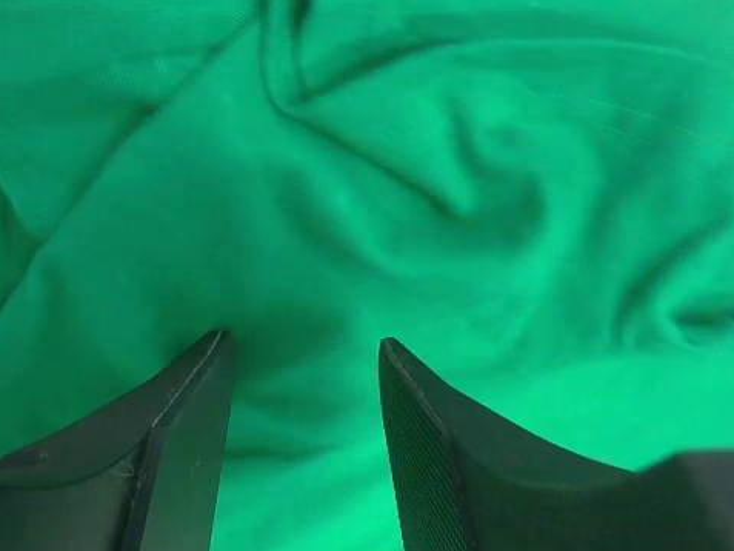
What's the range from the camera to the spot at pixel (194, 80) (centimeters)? It's about 12.7 cm away.
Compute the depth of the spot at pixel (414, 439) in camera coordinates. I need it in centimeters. I'd say 9.6 cm.
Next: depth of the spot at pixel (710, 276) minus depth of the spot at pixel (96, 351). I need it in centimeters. by 5.8 cm
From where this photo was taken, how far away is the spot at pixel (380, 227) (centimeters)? Around 15.6 cm.
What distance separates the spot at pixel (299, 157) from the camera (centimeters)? Roughly 14.1 cm.
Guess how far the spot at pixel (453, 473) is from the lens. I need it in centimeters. Depth: 7.2 cm.
